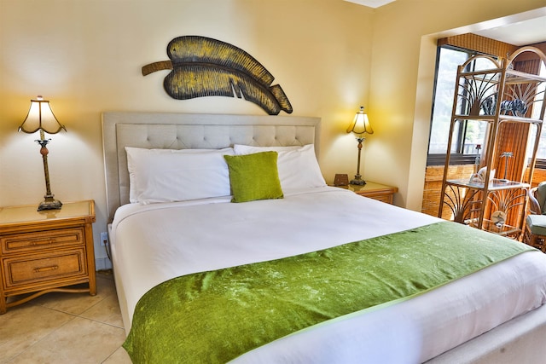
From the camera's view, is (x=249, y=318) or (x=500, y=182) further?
(x=500, y=182)

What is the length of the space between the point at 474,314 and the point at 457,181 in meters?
2.24

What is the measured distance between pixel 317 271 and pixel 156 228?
3.33 ft

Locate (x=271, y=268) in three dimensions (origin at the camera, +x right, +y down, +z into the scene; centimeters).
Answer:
(-1, 37, 139)

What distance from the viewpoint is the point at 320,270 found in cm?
139

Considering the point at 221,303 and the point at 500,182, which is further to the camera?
the point at 500,182

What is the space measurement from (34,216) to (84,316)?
76 centimetres

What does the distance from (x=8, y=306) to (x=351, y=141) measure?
347 centimetres

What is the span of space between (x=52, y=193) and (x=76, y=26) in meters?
1.29

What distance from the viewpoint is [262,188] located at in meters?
2.60

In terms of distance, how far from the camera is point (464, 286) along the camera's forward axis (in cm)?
136

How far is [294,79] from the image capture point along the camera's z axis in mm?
3408

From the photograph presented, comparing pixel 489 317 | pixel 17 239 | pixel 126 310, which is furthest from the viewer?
pixel 17 239

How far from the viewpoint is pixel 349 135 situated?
12.6 feet

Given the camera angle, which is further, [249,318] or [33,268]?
[33,268]

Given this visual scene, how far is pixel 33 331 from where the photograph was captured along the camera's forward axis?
2031 mm

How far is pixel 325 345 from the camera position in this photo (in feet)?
3.28

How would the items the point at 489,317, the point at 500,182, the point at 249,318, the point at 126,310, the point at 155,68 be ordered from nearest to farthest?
the point at 249,318 → the point at 489,317 → the point at 126,310 → the point at 155,68 → the point at 500,182

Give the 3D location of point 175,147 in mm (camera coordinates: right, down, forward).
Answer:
(-850, -304, 2832)

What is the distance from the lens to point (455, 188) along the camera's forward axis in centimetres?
377

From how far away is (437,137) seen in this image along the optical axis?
3695 mm

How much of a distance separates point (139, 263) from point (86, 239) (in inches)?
42.2

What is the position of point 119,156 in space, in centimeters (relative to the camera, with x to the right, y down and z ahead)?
(-125, -21, 264)
